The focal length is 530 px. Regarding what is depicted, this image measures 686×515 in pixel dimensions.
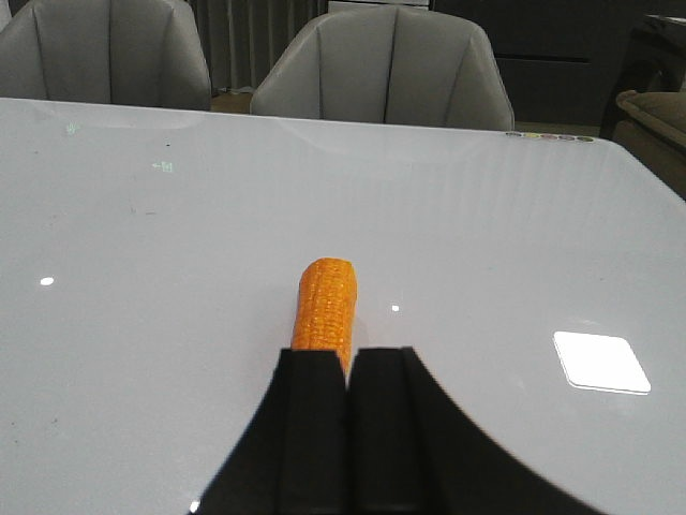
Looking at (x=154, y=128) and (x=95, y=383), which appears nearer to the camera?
(x=95, y=383)

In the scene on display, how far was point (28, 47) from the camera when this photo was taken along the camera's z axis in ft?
3.666

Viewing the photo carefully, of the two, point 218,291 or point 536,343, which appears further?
point 218,291

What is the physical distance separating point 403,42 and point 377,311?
0.744 meters

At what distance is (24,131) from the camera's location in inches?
30.14

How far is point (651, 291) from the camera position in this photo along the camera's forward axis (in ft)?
1.534

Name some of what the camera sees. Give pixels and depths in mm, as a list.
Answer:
- corn (324, 304): 351 mm

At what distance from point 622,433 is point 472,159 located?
0.484 m

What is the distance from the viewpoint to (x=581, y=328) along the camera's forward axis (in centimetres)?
41.6

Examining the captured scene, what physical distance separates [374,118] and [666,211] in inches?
22.45

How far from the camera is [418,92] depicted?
3.297ft

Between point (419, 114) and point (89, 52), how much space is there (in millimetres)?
737

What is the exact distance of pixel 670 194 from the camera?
66.6 cm

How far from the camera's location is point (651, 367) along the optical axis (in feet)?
1.248

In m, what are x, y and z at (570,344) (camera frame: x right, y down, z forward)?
(0.173, 0.075, 0.398)

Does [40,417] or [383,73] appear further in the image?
[383,73]

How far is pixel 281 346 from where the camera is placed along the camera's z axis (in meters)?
0.380

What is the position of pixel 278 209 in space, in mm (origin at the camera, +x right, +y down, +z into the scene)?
(-67, -39, 577)
